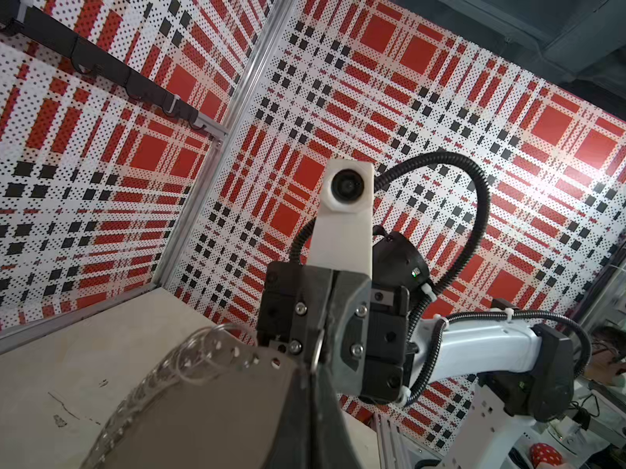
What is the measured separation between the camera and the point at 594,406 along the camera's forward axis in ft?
2.323

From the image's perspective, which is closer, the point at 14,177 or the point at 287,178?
the point at 14,177

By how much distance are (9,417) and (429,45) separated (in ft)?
3.339

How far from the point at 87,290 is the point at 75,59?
1.561ft

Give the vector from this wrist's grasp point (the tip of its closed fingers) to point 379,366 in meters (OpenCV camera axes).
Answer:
(0.043, 0.027, 0.072)

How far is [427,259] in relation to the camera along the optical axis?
2.344 ft

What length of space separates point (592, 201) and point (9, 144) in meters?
1.128

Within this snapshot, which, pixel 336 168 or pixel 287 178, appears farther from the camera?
pixel 287 178

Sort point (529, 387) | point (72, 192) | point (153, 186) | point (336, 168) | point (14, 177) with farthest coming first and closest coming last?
1. point (153, 186)
2. point (72, 192)
3. point (14, 177)
4. point (529, 387)
5. point (336, 168)

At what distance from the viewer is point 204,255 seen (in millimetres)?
799

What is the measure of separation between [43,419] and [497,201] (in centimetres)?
96.1

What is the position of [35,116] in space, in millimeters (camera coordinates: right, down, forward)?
(-374, -149, 351)

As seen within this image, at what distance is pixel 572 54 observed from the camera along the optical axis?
2237 mm

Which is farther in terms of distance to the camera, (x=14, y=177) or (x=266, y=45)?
(x=266, y=45)

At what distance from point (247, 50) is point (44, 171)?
1.638ft

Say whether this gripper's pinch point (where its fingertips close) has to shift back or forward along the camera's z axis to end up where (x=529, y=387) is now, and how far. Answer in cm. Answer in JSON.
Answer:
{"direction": "forward", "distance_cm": 24.1}

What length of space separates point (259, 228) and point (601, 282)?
878mm

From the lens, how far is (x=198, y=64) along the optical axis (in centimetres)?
54.1

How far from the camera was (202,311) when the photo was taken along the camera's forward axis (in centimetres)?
81.8

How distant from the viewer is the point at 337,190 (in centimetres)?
18.4

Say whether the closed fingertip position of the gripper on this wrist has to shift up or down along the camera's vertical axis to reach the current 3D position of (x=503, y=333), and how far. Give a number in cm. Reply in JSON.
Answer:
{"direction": "down", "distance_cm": 6.2}

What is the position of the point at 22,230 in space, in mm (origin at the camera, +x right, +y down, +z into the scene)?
(-464, -6, 417)

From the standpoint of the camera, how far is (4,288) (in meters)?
0.440

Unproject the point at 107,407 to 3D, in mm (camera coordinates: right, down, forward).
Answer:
(-331, 261, 424)

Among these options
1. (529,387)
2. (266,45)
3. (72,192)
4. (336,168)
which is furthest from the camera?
(266,45)

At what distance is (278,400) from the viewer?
0.087 meters

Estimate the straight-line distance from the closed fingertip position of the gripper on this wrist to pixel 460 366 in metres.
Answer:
0.291
